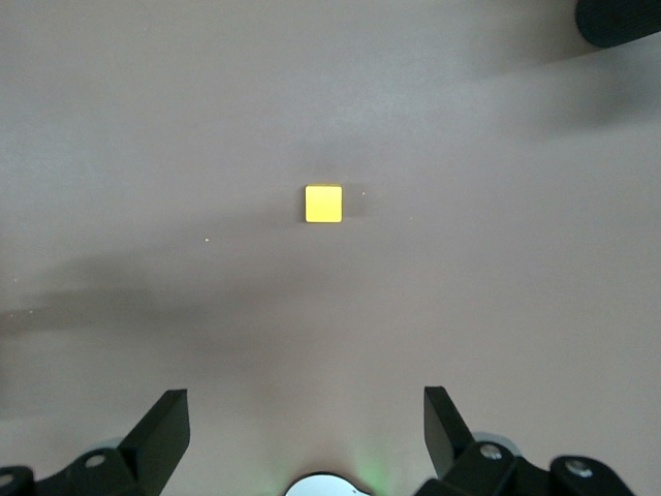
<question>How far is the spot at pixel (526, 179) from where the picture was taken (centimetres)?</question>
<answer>It's roughly 59.0 cm from the lens.</answer>
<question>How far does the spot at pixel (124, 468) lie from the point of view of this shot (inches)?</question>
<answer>4.0 in, roughly.</answer>
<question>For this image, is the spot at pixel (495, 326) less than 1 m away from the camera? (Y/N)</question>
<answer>Y</answer>
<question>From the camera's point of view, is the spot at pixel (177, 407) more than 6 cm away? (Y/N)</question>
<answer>Y</answer>
